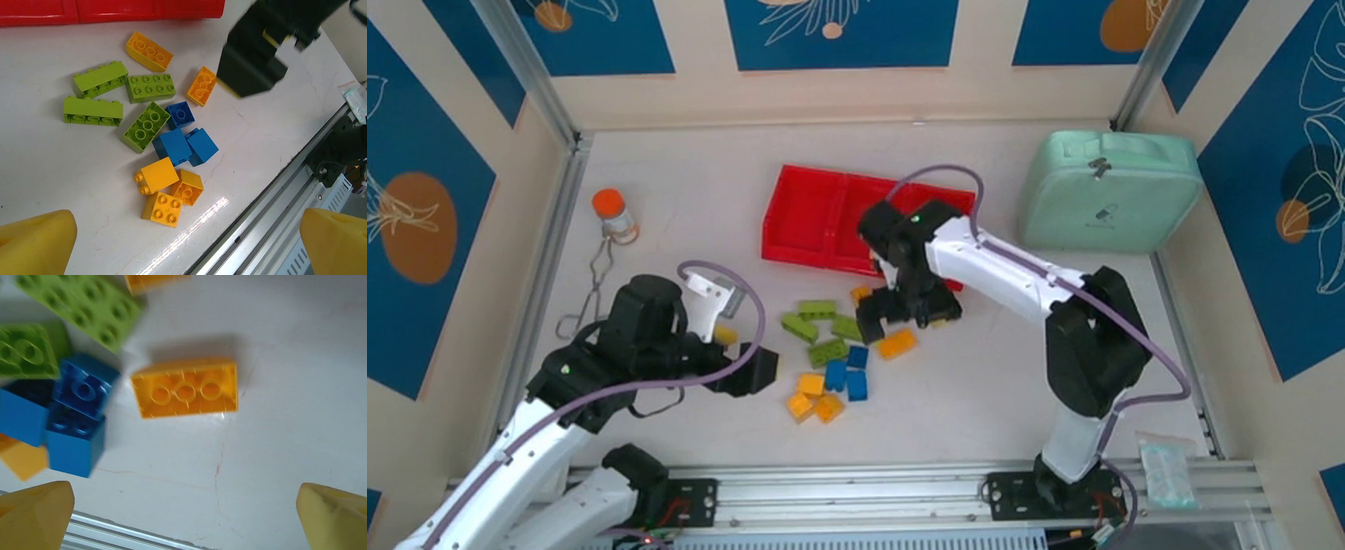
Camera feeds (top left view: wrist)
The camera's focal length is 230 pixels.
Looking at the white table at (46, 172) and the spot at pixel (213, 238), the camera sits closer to the white table at (46, 172).
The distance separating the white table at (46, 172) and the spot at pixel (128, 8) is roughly 0.236 m.
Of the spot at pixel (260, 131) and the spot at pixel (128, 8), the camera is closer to the spot at pixel (128, 8).
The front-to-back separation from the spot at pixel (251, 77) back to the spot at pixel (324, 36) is 0.391 m.
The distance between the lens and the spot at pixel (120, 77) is 0.289 m.
